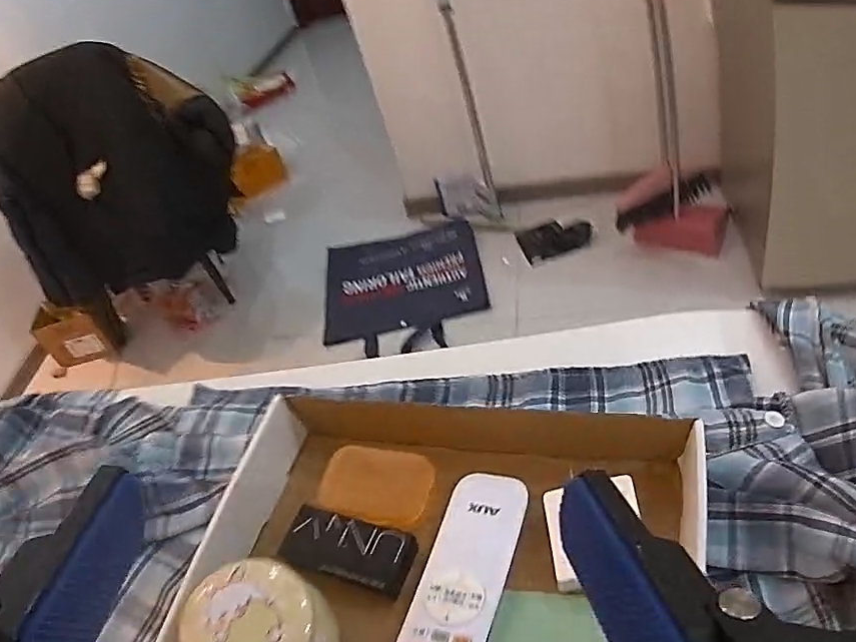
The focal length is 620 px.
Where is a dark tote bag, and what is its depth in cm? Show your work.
Location: (407, 274)
Endpoints: (324, 311), (484, 273)
Size in the image = √((484 - 324)² + (311 - 273)²) = 164 px
True size ≈ 44.1 cm
Distance from the camera = focal length · true size / size in the image = 620 · 44.1 / 164 = 166.7 cm
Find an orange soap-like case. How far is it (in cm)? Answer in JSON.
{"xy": [377, 485], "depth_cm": 32.2}
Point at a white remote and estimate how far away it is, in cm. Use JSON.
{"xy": [451, 613], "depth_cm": 25.9}
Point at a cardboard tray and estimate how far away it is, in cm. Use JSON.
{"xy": [491, 423], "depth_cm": 31.5}
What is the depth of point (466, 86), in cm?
148.8
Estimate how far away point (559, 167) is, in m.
1.619
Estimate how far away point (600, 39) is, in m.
1.338
